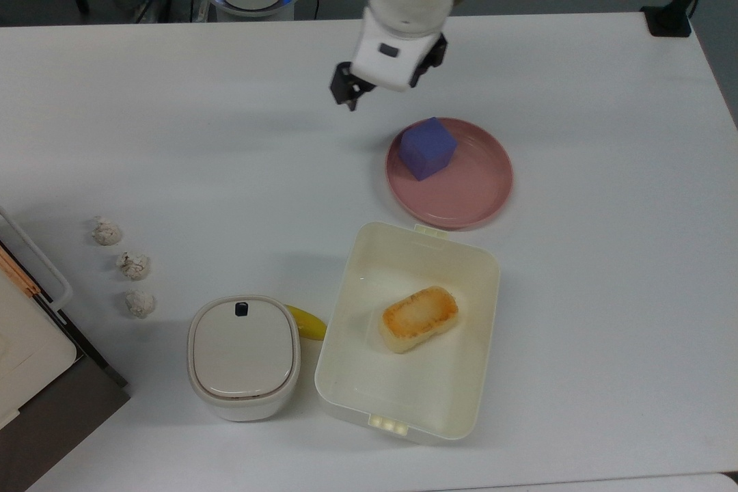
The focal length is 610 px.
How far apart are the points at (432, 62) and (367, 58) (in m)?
0.187
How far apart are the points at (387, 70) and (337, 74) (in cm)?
12.8
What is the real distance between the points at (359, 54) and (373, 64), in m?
0.018
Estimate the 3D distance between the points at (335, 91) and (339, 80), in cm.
2.7
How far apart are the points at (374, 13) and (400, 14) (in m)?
0.034
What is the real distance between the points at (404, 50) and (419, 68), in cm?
15.5
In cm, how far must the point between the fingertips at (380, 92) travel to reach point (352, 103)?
5.3
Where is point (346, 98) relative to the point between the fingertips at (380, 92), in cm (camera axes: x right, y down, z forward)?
-5.0, 1.9, -4.1
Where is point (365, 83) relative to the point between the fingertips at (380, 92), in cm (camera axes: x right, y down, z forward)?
-2.7, 0.4, -6.5
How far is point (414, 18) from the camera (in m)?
0.609
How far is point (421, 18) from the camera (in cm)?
60.8
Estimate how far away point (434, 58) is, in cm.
78.3
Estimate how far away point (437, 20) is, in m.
0.620
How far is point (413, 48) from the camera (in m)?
0.638
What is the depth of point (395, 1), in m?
0.587
